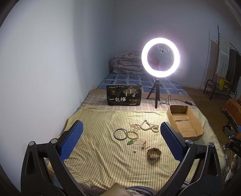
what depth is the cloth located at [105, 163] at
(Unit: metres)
0.305 metres.
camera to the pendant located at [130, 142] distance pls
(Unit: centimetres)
40.1 centimetres.
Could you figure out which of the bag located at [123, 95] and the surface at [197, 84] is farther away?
The surface at [197, 84].
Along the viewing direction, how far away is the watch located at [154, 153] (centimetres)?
33.7 centimetres.
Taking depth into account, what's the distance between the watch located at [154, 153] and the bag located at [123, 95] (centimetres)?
41.7 centimetres.
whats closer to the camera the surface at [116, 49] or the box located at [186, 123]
The box located at [186, 123].
